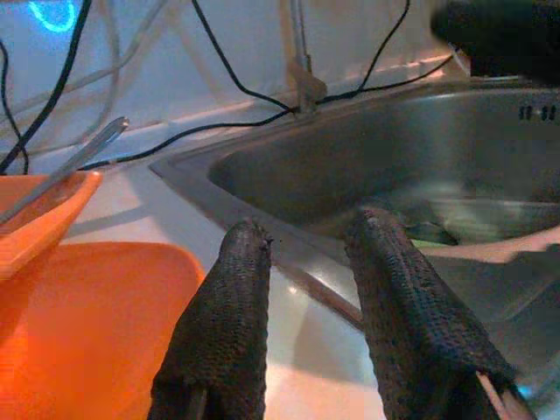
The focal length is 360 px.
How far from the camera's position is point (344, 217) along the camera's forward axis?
55.8cm

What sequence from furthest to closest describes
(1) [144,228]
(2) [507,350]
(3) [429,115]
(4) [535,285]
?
(3) [429,115]
(1) [144,228]
(4) [535,285]
(2) [507,350]

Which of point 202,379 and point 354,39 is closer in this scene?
point 202,379

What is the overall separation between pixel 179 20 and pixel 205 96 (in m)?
0.101

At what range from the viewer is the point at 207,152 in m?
0.433

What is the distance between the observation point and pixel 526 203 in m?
0.526

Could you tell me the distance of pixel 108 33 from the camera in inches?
16.11

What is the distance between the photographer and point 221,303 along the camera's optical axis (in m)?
0.066

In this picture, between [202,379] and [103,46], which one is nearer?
[202,379]

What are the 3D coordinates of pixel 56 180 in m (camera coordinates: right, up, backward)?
(-0.098, 0.016, -0.152)

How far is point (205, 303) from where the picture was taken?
6.7 centimetres

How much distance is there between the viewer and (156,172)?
0.398m

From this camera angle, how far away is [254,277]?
0.245 ft

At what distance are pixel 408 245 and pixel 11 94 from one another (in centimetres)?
45.7

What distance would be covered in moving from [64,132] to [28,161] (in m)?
0.053

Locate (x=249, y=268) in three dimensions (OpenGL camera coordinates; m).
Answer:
(-0.007, -0.011, -0.077)

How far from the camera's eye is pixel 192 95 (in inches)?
19.45

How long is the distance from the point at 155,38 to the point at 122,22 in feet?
0.134

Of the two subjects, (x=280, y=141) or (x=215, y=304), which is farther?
(x=280, y=141)

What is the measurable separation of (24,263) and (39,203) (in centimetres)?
7.5

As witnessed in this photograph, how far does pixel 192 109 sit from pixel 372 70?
14.11 inches

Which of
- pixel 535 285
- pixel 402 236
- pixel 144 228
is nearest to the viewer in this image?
pixel 402 236

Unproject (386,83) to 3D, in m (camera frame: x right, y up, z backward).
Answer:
(0.204, 0.258, -0.678)
